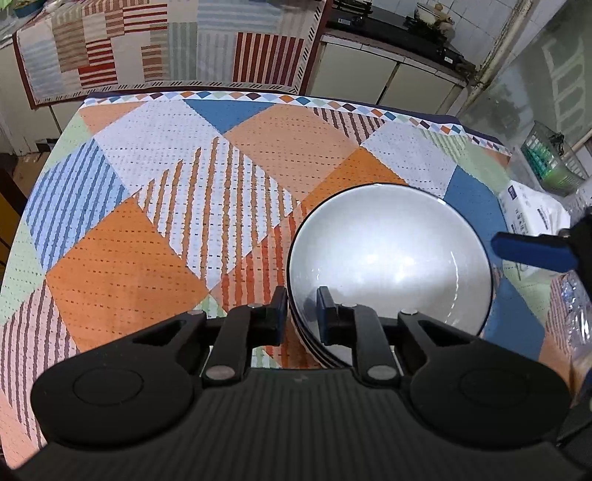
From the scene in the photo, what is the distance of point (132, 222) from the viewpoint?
8.58 inches

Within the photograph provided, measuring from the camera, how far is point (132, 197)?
0.229m

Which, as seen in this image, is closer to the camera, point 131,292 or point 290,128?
point 131,292

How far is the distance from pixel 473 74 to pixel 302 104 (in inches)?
41.30

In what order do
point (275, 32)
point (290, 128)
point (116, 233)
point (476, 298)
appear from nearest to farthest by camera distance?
point (476, 298), point (116, 233), point (290, 128), point (275, 32)

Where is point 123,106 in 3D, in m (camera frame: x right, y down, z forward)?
(-0.235, -0.164, 0.287)

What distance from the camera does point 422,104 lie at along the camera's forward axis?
1154 mm

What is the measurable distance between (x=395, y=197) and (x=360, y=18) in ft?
3.477

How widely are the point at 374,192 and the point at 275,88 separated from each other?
3.436ft

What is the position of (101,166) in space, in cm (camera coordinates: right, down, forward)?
(-21.4, -6.7, 23.7)

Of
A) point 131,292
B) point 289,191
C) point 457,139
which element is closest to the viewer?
point 131,292

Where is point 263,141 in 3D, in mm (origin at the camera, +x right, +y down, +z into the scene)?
(-40, -97, 295)

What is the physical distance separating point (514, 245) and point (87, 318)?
302 millimetres

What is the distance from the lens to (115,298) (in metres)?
0.183

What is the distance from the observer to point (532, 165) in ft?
1.087

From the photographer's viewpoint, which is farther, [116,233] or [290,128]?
[290,128]

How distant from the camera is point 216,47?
0.834 meters

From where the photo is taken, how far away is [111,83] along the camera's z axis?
0.837m

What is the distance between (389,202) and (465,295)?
0.077 m

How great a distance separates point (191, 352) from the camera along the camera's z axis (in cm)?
7.4

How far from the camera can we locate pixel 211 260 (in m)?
0.219

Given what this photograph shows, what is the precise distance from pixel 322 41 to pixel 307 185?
2.928 feet

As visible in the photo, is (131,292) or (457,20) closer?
(131,292)
